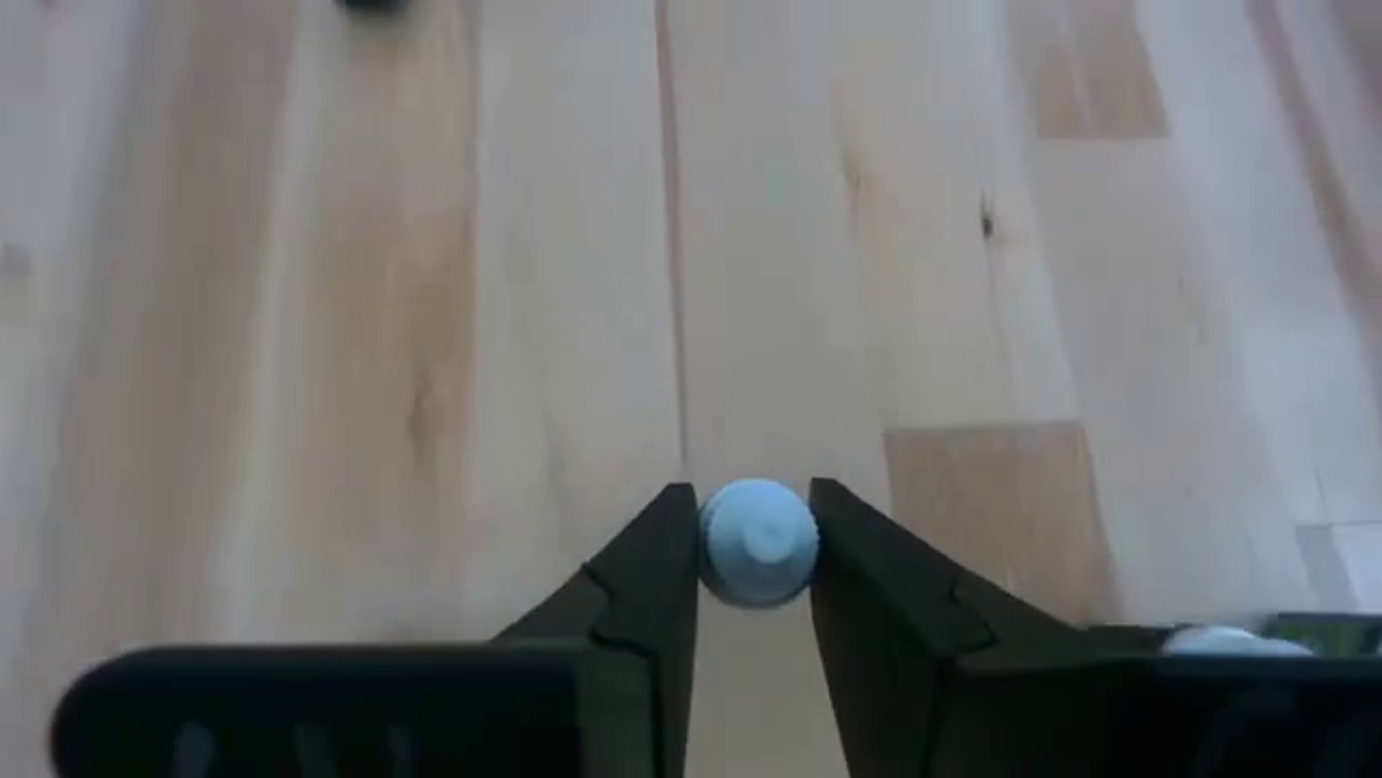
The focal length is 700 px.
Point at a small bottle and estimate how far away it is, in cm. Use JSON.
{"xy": [754, 539], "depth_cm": 8.8}
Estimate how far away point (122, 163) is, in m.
0.153
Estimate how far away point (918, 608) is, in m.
0.067
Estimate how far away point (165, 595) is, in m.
0.128
